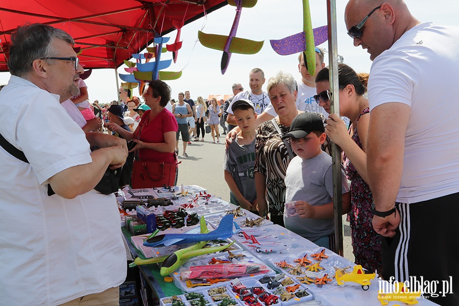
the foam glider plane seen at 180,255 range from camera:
1.81 metres
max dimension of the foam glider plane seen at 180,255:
0.42 metres
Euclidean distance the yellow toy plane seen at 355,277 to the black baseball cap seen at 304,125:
0.89 metres
